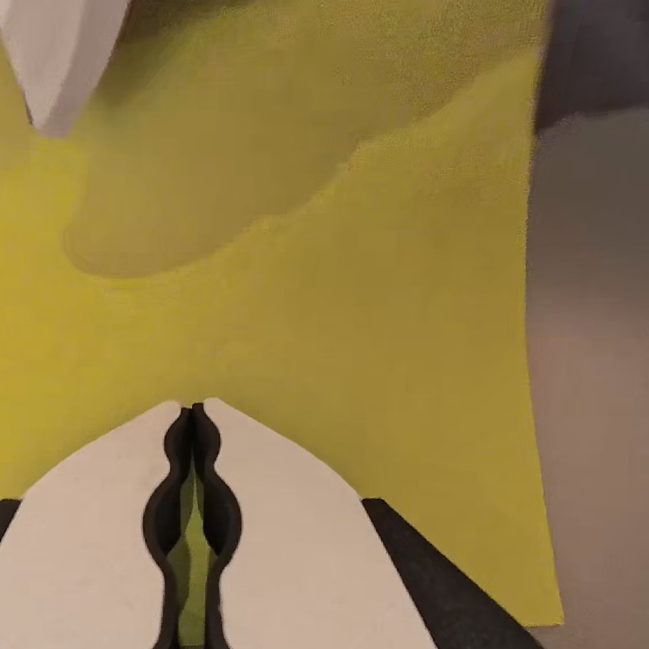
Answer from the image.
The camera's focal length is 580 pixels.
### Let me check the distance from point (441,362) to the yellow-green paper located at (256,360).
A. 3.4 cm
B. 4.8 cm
B

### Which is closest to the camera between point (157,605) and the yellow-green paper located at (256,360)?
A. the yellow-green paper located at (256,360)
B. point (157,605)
B

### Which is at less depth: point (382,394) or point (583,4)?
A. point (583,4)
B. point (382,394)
B

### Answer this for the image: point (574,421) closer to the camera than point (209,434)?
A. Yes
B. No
B

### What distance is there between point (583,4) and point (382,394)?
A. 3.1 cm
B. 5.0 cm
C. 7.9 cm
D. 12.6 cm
D

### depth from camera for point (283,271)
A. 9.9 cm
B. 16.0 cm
B

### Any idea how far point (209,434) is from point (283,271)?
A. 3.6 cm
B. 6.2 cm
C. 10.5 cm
B

